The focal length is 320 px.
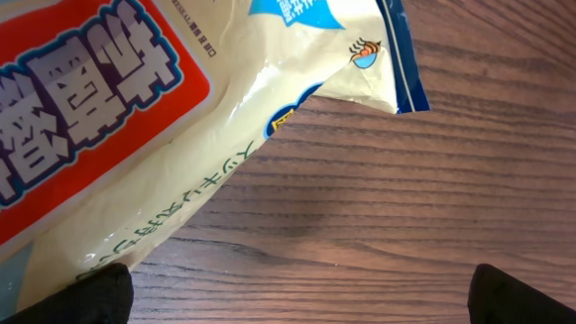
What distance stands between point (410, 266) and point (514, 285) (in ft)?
0.40

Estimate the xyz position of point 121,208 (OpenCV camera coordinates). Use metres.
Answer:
(-0.040, 0.011, 0.078)

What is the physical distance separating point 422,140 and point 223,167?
11.7 cm

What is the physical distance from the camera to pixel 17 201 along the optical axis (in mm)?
73

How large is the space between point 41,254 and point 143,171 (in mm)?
31

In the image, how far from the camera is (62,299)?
69 mm

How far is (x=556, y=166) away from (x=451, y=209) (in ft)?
0.29

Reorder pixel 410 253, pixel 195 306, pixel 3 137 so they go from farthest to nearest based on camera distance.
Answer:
pixel 410 253 → pixel 195 306 → pixel 3 137

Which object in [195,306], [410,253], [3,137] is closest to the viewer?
[3,137]

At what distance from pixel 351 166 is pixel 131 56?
0.10m

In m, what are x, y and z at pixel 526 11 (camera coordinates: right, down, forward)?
(0.120, -0.076, 0.159)

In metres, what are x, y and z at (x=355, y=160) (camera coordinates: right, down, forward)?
(0.032, -0.001, 0.152)

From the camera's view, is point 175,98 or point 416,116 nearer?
point 175,98

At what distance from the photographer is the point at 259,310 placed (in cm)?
16.1

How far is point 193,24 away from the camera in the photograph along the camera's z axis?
0.241 feet

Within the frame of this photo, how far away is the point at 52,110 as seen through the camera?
2.90 inches

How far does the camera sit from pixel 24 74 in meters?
0.07

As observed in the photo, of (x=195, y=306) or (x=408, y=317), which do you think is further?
(x=408, y=317)

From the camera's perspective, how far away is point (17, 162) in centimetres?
7.3

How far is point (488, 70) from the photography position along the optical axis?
162 millimetres

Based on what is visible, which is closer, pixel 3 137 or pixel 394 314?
pixel 3 137

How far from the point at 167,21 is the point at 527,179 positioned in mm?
226

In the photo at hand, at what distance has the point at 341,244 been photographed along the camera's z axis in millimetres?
165
